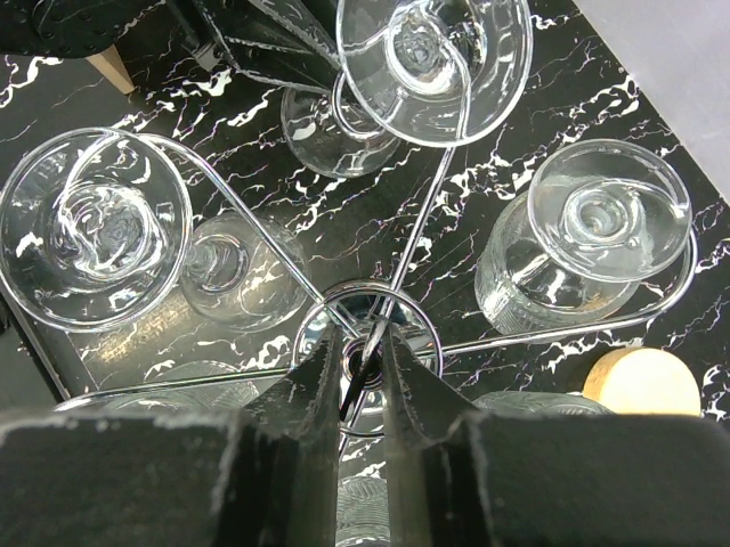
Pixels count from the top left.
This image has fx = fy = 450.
The spot at pixel x=215, y=162 — depth? Round it. 0.51m.
Let me know the depth of the spot at pixel x=107, y=55. Round it. 0.47m.
depth from camera for the spot at pixel x=591, y=59
Round it. 0.52m.
Give me the depth of the spot at pixel x=234, y=194. Round it. 0.50m.
How far does the spot at pixel x=392, y=38 lie from the point of view of this shot? Round it. 0.15m.
